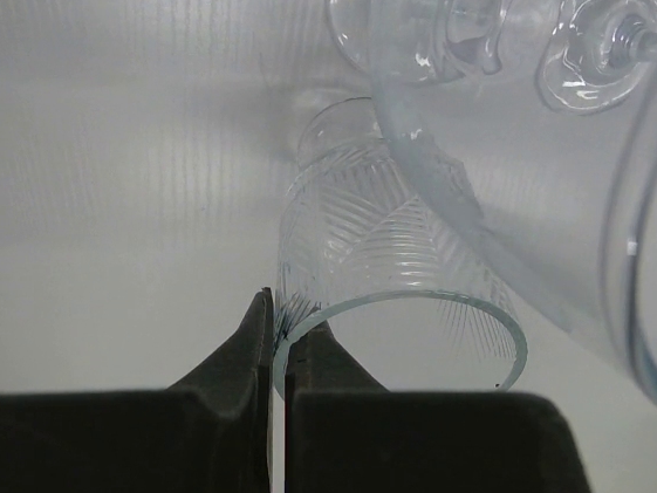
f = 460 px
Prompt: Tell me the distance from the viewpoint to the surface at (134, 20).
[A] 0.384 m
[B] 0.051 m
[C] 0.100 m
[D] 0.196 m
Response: [D] 0.196 m

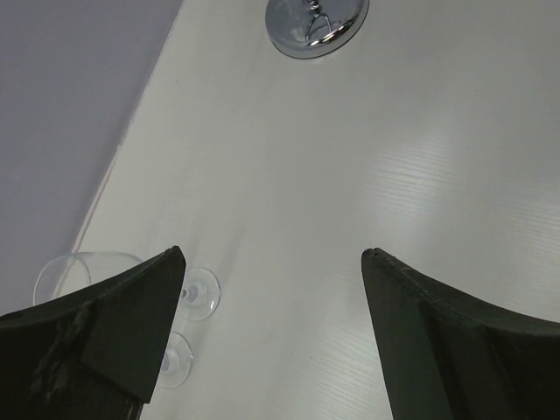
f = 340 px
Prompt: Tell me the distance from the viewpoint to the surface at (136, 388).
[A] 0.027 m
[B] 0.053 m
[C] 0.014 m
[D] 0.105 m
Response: [D] 0.105 m

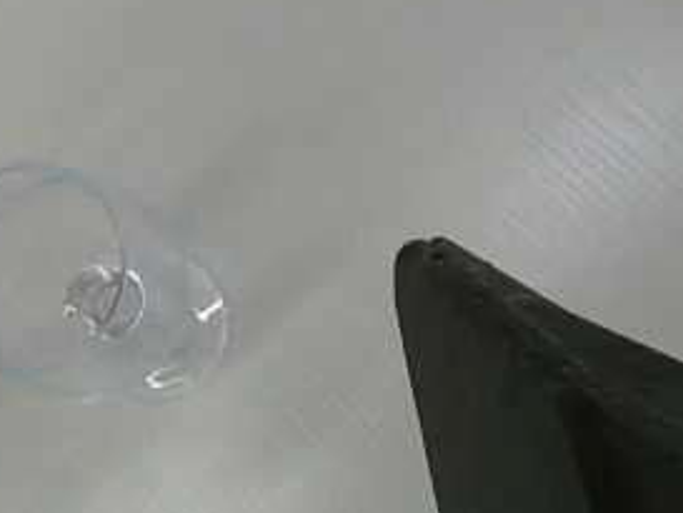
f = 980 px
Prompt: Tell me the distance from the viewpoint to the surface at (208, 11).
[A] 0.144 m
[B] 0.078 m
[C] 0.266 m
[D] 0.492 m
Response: [D] 0.492 m

